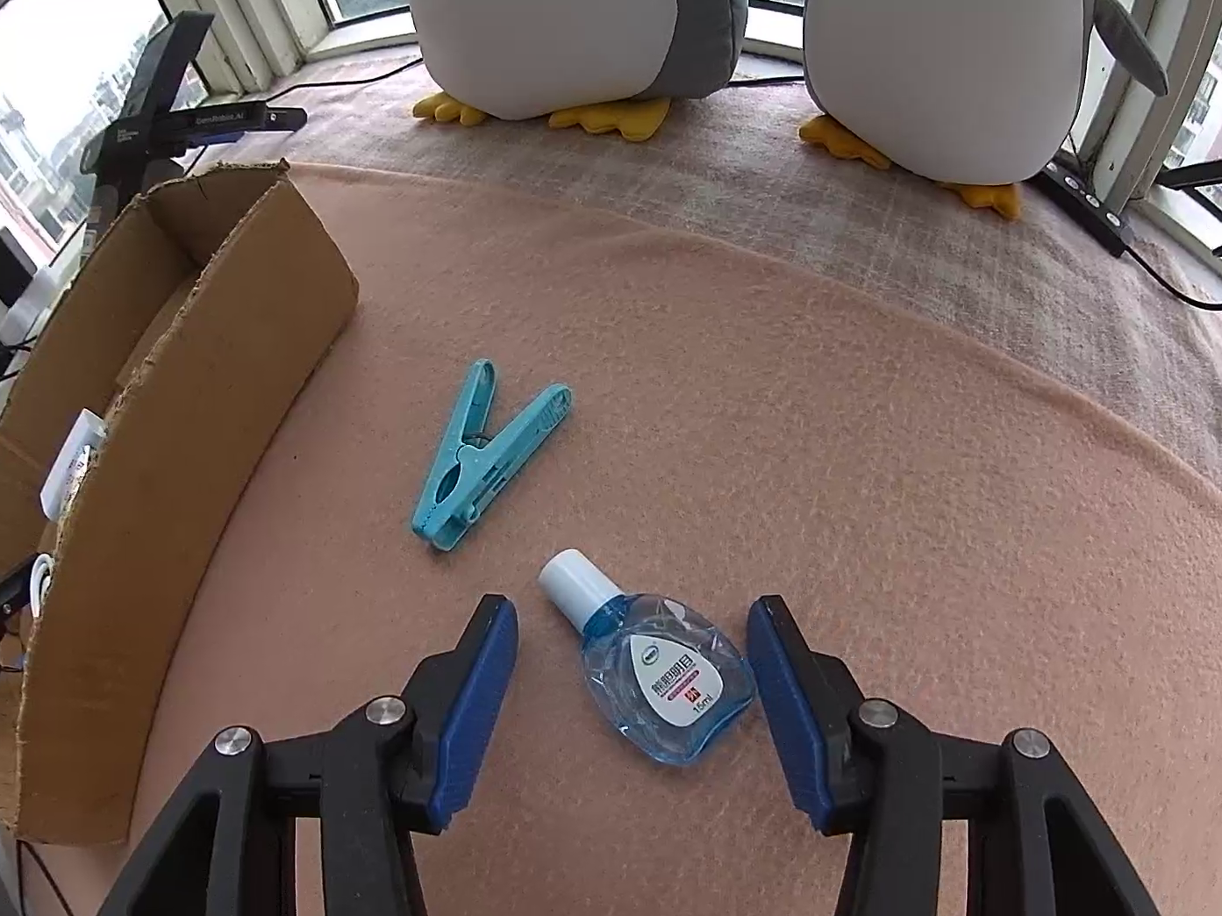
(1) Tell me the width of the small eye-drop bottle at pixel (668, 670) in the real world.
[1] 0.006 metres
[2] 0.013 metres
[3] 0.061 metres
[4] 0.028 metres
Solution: 4
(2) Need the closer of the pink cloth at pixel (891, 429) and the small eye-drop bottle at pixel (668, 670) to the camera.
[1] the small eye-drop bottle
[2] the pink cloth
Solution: 1
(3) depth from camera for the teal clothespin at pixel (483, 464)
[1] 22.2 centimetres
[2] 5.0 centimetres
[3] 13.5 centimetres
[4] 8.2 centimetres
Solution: 3
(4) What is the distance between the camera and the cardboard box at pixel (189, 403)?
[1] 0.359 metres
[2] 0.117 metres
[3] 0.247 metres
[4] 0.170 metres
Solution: 2
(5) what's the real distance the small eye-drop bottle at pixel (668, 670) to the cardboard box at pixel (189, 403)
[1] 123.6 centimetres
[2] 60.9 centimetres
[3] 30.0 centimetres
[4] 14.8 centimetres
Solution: 4
